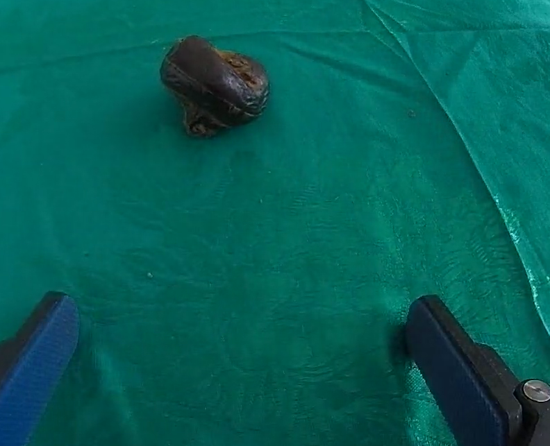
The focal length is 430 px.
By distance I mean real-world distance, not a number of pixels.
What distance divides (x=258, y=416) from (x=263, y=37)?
159 millimetres

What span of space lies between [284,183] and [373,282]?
44 millimetres

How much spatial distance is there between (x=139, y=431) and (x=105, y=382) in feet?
0.054

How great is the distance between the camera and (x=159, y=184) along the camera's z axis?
13.9 cm

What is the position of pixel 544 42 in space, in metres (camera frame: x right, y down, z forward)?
(0.170, -0.105, 0.210)

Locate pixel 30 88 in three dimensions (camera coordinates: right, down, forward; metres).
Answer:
(-0.108, -0.058, 0.161)

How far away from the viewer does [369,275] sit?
12.6 cm

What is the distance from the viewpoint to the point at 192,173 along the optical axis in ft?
0.466

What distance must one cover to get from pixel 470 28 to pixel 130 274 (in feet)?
0.709

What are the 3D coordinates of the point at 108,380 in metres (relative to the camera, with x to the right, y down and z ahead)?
(-0.044, 0.044, 0.104)

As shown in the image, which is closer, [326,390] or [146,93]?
[326,390]

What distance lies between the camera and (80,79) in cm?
16.5

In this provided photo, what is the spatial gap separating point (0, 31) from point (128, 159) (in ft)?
0.452

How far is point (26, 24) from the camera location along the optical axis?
18.9 cm

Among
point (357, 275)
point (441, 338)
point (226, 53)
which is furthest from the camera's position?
point (226, 53)

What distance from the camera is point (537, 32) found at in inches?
8.50

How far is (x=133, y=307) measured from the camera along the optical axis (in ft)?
0.381

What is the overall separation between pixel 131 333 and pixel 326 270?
59mm

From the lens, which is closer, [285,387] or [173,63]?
[285,387]

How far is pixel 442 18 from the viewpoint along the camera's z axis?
20.9 cm

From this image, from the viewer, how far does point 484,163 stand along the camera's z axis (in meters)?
0.153

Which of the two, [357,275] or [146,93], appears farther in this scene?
[146,93]

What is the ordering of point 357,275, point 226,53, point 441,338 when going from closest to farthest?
point 441,338
point 357,275
point 226,53
